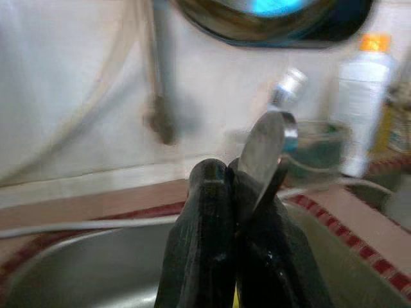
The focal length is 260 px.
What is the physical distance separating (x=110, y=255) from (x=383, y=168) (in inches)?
20.21

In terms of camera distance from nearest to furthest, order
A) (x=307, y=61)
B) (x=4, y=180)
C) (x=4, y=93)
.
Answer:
(x=4, y=93), (x=4, y=180), (x=307, y=61)

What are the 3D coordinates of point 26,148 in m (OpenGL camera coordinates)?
(-0.250, 0.006, -0.358)

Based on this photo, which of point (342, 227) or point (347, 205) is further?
point (347, 205)

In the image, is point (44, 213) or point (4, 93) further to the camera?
point (44, 213)

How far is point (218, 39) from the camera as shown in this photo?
0.38 meters

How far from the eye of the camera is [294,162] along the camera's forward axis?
39.8 centimetres

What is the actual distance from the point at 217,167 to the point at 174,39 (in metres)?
0.32

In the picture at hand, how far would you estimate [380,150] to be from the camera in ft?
1.80

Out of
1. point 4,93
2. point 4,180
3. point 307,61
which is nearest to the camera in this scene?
point 4,93

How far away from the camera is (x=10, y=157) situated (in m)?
0.35

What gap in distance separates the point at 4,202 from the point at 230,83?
385mm

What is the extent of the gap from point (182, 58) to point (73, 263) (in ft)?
1.05

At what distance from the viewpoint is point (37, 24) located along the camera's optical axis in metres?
0.31

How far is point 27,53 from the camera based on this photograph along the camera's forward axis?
12.48 inches

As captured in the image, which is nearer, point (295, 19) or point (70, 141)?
point (295, 19)

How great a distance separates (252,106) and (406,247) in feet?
0.95

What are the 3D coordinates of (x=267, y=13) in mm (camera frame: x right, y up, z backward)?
(75, 170, -313)

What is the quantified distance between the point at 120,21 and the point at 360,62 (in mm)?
357

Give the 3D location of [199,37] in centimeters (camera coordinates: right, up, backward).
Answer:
(-1.1, 16.6, -36.9)

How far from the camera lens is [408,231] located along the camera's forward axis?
33.7 cm

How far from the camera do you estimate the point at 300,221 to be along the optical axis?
39.4cm

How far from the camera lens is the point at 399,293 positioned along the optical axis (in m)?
0.27
